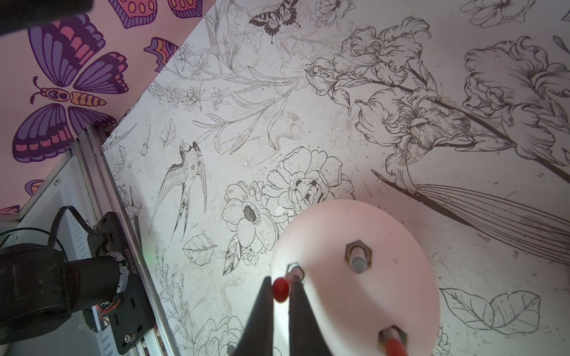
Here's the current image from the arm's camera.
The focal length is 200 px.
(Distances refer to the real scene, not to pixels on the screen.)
### Tell me how far it is between the spot at pixel (450, 200) and the spot at pixel (327, 180). Tell me briefly.
Around 11.7 centimeters, point to point.

### Is the spot at pixel (381, 115) in excess of 30 centimeters from the lens?
no

### The spot at pixel (327, 180) closer than 38 centimeters to the lens?
yes

### Which of the spot at pixel (310, 122) and the spot at pixel (398, 306) is at the greater distance from the camera? Answer in a sentence.
The spot at pixel (310, 122), it's more distant.

### Find the distance between the spot at pixel (173, 139) and the camera. Answer in a sentence.
I'd say 33.7 centimeters.

### I want to know how far the spot at pixel (450, 200) is from the camera. Tell me briefly.
Depth: 19.2 centimeters.

### What's the camera's distance to the spot at pixel (517, 265)? Answer in a sentence.
The camera is 16.9 centimeters from the spot at pixel (517, 265).

